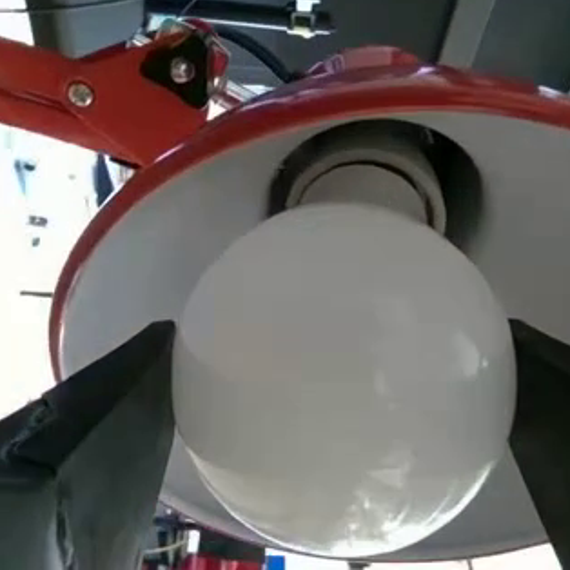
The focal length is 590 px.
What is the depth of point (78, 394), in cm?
7.5
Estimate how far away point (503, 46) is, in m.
3.279
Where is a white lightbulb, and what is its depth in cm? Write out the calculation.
Position in the image: (336, 353)
Edges: (173, 379), (514, 379)
Size in pixels = 514 - 173 = 341 px
True size ≈ 5.3 cm
Depth = focal length · true size / size in pixels = 590 · 5.3 / 341 = 9.2 cm
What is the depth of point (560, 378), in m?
0.081
